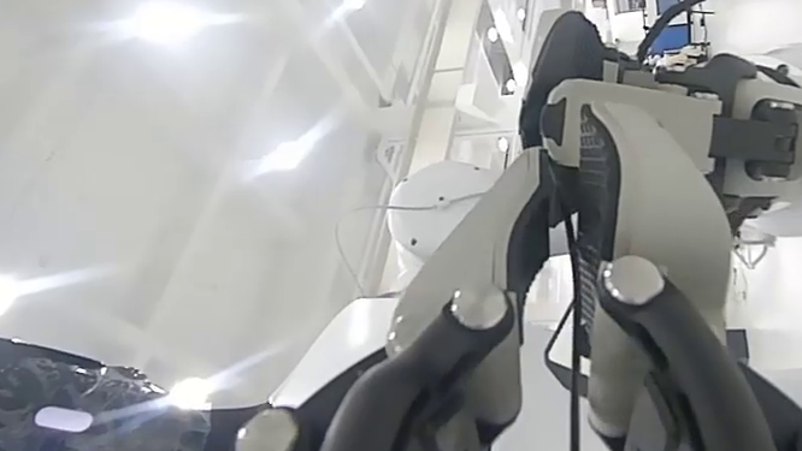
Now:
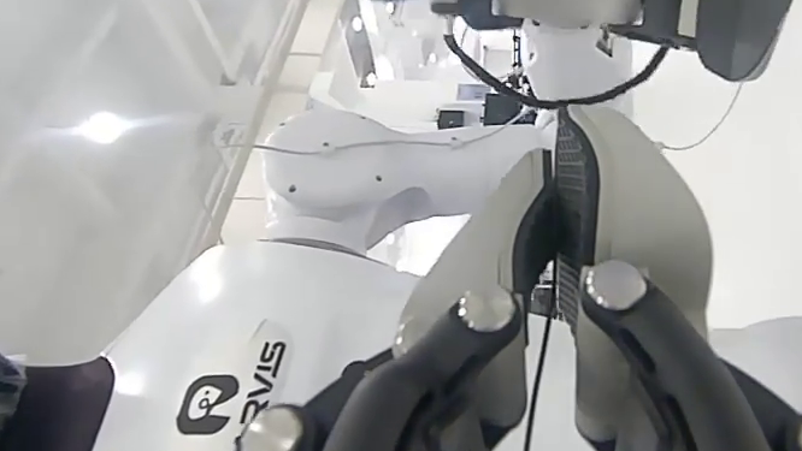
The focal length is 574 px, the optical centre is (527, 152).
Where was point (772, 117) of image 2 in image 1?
out of view
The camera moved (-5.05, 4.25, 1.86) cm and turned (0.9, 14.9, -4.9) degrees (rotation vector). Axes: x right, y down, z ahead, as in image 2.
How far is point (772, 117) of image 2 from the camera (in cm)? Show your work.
Match in image 1: out of view, so can't triangulate
Depth ≈ 214.2 cm
